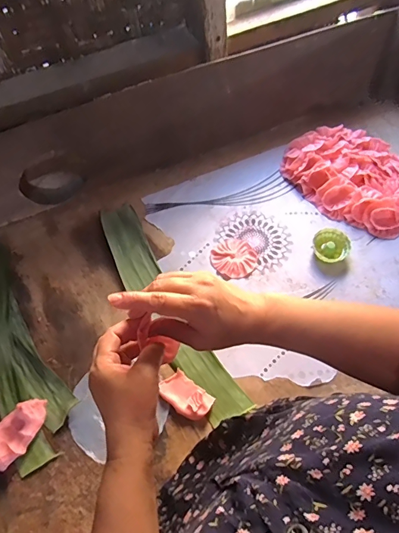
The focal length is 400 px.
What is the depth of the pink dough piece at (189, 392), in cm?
57.7
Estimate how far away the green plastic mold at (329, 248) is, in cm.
68.6
